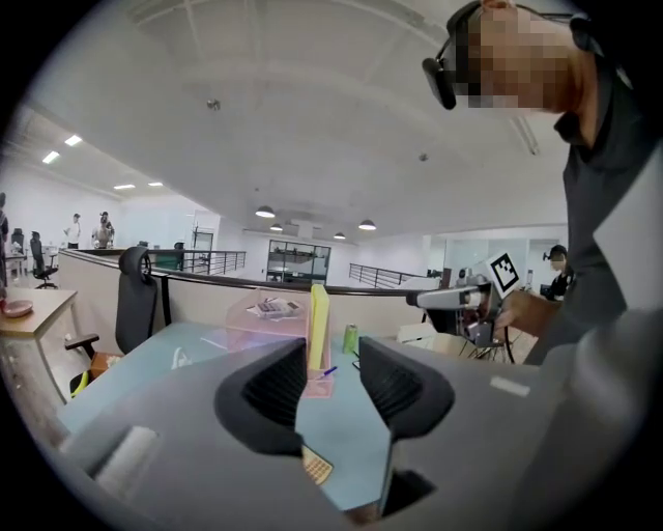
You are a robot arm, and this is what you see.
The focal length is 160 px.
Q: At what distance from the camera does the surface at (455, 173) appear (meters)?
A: around 2.550 meters
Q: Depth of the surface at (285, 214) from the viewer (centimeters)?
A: around 627.6 centimeters
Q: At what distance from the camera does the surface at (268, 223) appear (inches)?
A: around 257.4 inches
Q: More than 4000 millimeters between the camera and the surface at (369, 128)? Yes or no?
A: no
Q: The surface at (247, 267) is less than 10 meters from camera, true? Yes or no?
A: yes
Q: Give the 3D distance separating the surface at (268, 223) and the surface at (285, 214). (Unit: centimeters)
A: around 93.8 centimeters
